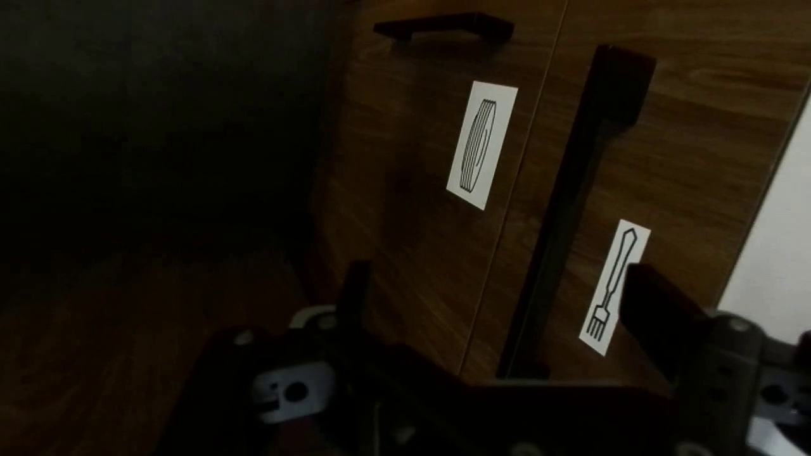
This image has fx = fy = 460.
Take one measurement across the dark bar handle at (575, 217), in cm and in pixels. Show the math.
Actual size ≈ 19.0 cm
Edge pixels: (530, 365), (627, 51)
Size in the image = √((627 - 530)² + (365 - 51)²) = 329 px
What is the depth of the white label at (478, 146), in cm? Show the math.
Actual size ≈ 9.3 cm
Edge pixels: (464, 198), (496, 84)
Size in the image = √((496 - 464)² + (198 - 84)²) = 118 px
Depth = focal length · actual size / size in the image = 460 · 9.3 / 118 = 36.3 cm
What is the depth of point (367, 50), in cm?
64.1
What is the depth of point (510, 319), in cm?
32.5
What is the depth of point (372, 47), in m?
0.621
